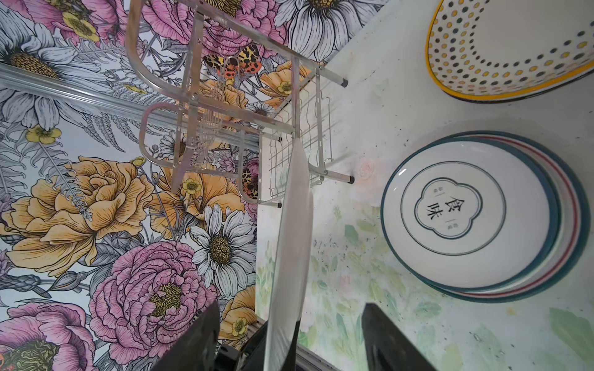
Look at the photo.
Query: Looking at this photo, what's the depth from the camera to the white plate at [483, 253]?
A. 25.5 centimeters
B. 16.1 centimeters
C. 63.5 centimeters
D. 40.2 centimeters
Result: A
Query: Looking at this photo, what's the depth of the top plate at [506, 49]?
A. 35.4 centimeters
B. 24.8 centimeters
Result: B
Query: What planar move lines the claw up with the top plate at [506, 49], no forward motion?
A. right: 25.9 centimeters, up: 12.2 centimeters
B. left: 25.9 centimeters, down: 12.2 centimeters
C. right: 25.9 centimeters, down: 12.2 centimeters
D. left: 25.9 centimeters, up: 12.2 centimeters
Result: A
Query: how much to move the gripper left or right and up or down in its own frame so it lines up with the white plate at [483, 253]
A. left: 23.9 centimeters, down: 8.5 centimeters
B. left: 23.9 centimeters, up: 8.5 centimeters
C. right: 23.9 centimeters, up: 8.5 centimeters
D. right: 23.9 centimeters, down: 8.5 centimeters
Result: D
